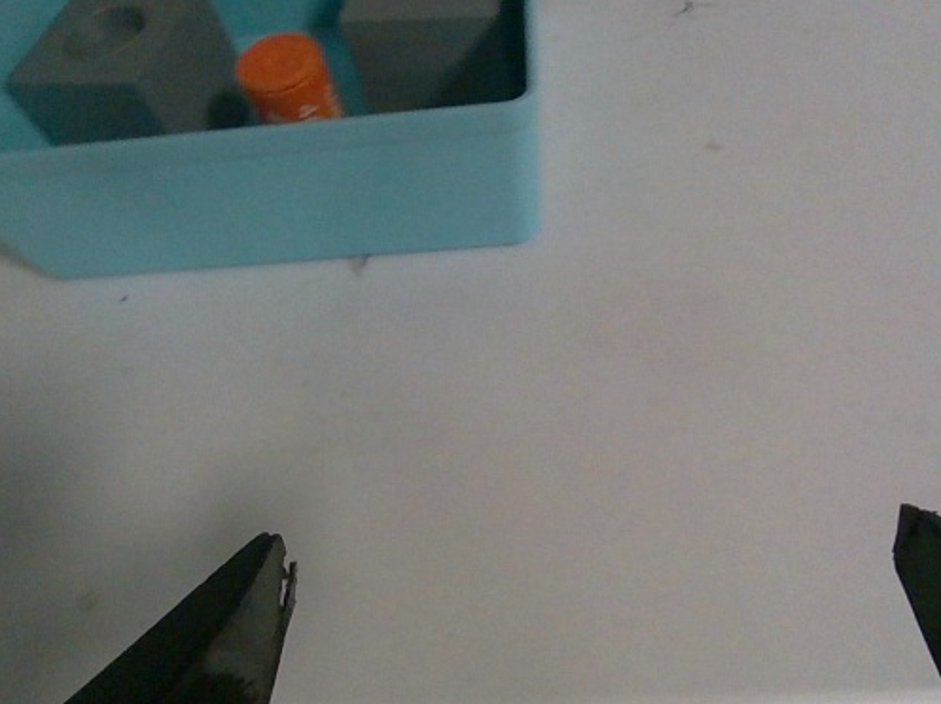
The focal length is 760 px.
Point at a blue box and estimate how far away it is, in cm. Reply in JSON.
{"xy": [428, 180], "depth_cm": 36.7}
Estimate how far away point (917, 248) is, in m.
0.39
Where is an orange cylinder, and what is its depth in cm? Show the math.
Location: (281, 69)
Edges: (249, 96), (326, 68)
Size in the image = √((326 - 249)² + (96 - 68)²) = 82 px
True size ≈ 4.2 cm
Depth = focal length × true size / size in the image = 760 × 4.2 / 82 = 38.9 cm
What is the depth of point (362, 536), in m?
0.34
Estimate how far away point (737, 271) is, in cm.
39.8
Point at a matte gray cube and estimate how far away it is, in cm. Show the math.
Location: (133, 59)
Edges: (13, 73), (233, 50)
Size in the image = √((233 - 13)² + (73 - 50)²) = 221 px
True size ≈ 12.1 cm
Depth = focal length × true size / size in the image = 760 × 12.1 / 221 = 41.6 cm
